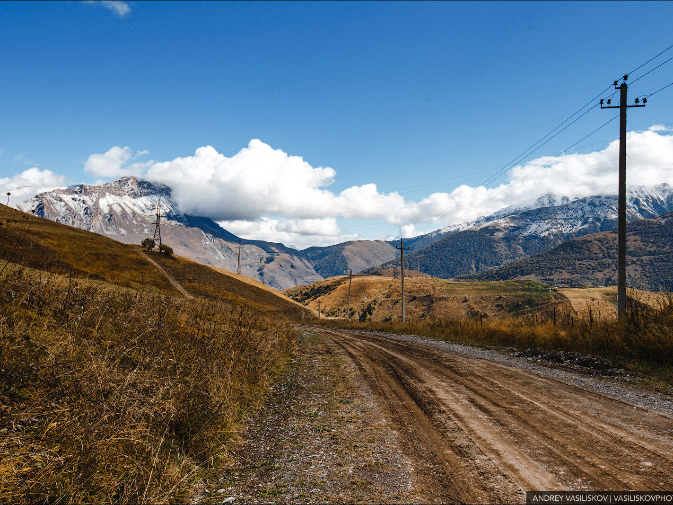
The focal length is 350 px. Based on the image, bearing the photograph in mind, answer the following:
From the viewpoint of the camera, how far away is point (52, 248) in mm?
36799

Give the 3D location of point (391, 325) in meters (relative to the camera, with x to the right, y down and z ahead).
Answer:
(4.86, 6.63, 31.61)

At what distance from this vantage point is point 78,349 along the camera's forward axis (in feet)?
16.9

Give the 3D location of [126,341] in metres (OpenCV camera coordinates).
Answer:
(-3.93, 1.67, 6.35)

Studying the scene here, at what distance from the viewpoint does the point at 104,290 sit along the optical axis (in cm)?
1027

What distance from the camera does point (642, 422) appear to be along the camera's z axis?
5.90m

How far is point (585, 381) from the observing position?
351 inches

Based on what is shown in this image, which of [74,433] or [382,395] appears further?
[382,395]

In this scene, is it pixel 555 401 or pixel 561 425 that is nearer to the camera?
pixel 561 425

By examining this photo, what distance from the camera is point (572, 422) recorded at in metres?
5.89

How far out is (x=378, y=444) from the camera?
16.8 ft

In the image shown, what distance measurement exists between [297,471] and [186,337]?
451 cm

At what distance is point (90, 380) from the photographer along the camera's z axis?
4277 mm

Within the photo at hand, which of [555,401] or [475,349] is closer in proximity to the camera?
[555,401]

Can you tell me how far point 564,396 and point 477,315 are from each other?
193 ft

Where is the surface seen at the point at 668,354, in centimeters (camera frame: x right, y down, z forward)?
(894, 277, 980)

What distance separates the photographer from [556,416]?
618 centimetres

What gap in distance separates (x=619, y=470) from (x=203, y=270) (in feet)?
240

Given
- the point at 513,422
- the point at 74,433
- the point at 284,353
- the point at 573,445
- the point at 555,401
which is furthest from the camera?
the point at 284,353

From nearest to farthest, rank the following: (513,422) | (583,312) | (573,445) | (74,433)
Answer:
(74,433)
(573,445)
(513,422)
(583,312)

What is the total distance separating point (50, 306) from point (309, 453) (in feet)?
19.4

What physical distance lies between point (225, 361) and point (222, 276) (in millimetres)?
71278

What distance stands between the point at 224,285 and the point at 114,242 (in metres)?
22.0
